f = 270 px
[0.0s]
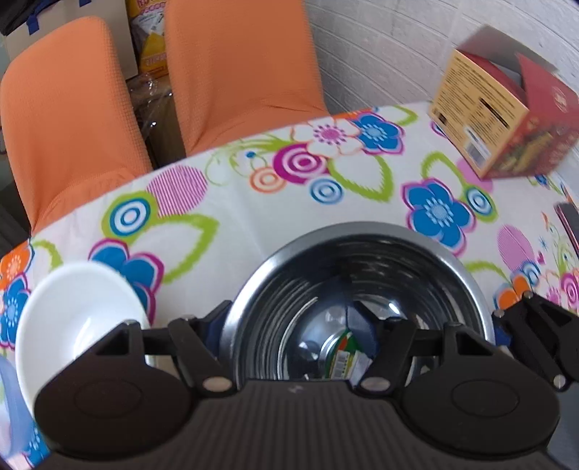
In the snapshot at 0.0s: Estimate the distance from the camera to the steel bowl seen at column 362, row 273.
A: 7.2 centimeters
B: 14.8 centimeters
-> B: 14.8 centimeters
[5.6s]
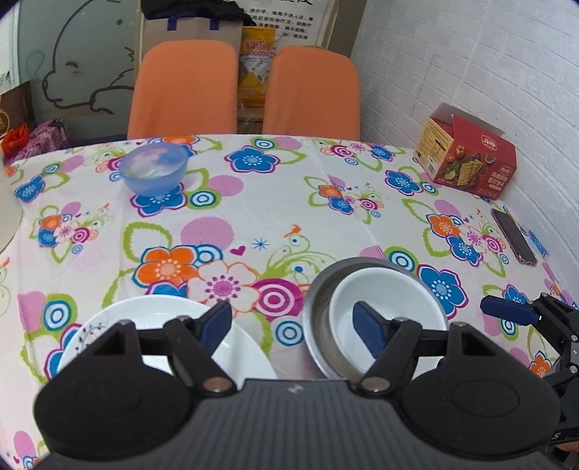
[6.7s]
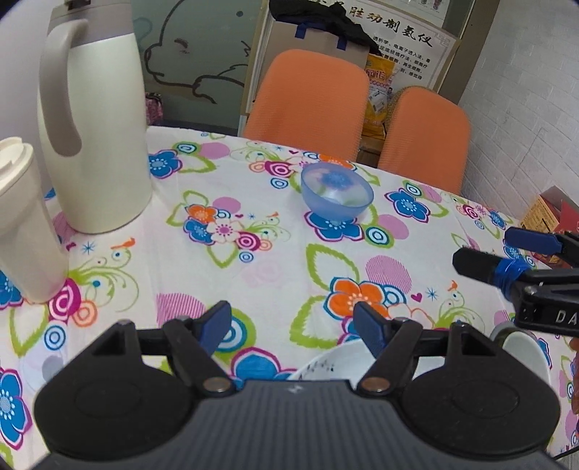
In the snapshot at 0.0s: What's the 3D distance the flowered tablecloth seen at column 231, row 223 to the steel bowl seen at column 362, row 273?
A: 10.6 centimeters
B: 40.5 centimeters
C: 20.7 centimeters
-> A: 10.6 centimeters
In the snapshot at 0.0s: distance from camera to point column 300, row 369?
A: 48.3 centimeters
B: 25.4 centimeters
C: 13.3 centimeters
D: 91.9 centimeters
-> C: 13.3 centimeters
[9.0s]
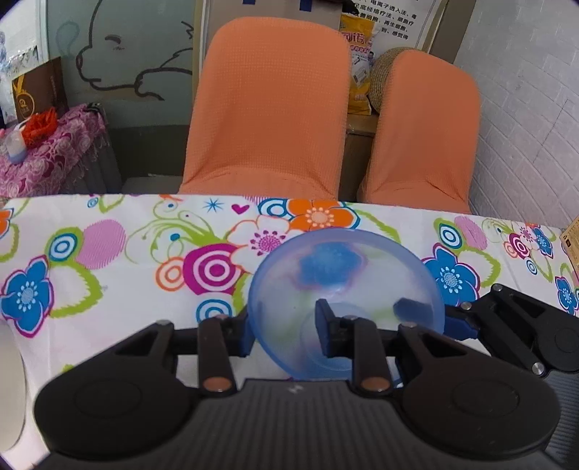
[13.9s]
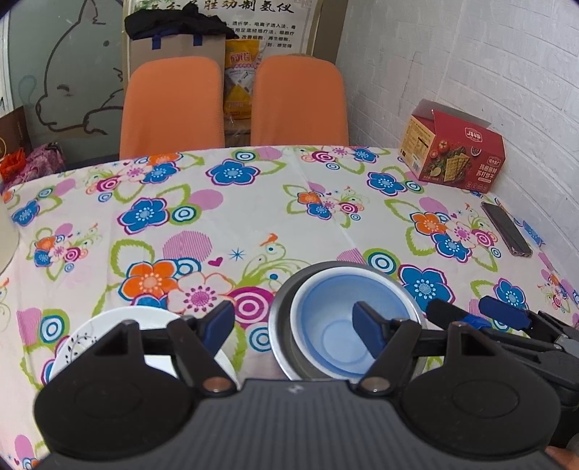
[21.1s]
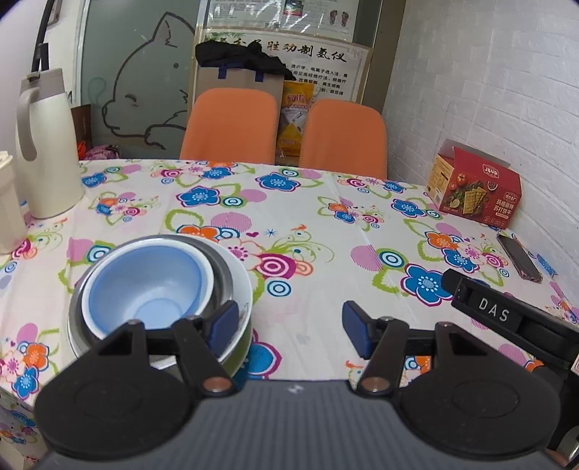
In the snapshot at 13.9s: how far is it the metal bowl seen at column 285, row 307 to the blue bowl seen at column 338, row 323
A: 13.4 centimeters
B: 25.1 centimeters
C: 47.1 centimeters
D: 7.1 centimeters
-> D: 7.1 centimeters
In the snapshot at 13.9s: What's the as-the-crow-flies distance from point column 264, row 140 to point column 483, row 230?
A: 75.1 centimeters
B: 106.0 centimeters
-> A: 75.1 centimeters
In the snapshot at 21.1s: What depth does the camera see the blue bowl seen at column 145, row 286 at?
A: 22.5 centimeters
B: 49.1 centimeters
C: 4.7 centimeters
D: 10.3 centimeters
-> A: 22.5 centimeters
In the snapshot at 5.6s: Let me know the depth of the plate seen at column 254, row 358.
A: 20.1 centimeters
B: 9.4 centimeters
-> A: 20.1 centimeters
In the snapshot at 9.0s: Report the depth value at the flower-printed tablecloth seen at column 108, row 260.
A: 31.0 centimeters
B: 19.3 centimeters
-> B: 19.3 centimeters
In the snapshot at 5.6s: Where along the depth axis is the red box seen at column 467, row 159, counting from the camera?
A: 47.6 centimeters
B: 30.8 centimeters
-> A: 47.6 centimeters
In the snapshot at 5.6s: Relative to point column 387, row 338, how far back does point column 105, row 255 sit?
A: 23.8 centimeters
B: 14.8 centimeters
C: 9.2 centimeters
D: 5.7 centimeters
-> B: 14.8 centimeters
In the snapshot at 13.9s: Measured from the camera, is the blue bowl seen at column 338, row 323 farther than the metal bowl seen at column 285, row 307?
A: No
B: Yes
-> B: Yes
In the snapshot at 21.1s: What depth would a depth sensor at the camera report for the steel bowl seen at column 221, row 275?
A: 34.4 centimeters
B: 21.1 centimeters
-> B: 21.1 centimeters
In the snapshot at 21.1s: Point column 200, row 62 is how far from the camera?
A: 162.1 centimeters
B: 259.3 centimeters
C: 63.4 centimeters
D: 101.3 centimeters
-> D: 101.3 centimeters
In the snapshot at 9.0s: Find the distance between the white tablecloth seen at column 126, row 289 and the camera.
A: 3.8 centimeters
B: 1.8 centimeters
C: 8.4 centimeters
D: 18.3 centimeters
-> D: 18.3 centimeters
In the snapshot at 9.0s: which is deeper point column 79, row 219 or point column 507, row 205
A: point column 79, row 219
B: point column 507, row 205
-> B: point column 507, row 205
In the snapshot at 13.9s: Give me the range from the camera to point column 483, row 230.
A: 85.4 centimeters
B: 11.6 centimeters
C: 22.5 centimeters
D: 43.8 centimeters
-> D: 43.8 centimeters
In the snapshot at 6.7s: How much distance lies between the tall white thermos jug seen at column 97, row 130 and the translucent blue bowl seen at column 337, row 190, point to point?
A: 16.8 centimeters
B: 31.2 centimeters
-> B: 31.2 centimeters
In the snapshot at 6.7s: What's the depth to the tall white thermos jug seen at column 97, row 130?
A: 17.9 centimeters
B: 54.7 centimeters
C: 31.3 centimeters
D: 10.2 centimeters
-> A: 17.9 centimeters
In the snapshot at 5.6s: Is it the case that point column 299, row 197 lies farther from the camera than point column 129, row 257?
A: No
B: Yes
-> B: Yes
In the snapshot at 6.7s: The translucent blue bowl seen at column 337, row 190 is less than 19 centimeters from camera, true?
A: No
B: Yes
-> A: No
